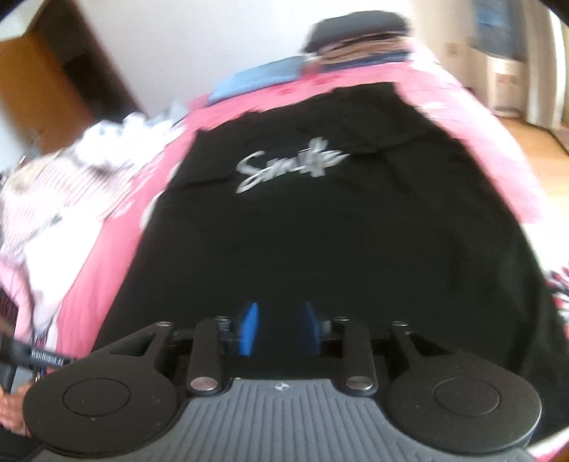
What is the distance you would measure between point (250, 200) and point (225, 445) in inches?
12.51

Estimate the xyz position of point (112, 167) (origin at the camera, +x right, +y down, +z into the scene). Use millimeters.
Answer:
(-388, -174, 498)

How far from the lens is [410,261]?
0.688ft

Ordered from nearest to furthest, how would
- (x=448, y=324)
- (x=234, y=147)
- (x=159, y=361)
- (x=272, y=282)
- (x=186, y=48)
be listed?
(x=159, y=361)
(x=448, y=324)
(x=272, y=282)
(x=234, y=147)
(x=186, y=48)

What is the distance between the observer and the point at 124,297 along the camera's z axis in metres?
0.31

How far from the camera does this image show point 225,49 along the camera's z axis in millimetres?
1295

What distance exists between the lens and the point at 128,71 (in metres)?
1.43

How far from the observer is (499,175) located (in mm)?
220

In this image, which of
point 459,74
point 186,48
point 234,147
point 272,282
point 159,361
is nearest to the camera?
point 159,361

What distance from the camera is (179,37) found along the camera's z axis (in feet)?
4.03

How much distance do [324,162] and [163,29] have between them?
175.2 cm

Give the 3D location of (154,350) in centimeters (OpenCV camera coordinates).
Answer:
(-3.8, 3.2, 6.8)

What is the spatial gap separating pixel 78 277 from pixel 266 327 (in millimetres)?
411

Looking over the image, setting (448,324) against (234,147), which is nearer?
(448,324)

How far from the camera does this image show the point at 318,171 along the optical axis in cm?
32.6

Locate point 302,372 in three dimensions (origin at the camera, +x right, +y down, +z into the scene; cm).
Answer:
(1.6, 10.0, 18.9)

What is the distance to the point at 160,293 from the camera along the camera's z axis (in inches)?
11.69

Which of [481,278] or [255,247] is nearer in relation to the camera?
[481,278]

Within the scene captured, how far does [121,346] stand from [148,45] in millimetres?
2032

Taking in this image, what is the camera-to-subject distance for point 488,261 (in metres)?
0.18

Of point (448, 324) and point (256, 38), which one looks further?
point (256, 38)

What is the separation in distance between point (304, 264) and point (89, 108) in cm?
285.2

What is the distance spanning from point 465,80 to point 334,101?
4.666 feet
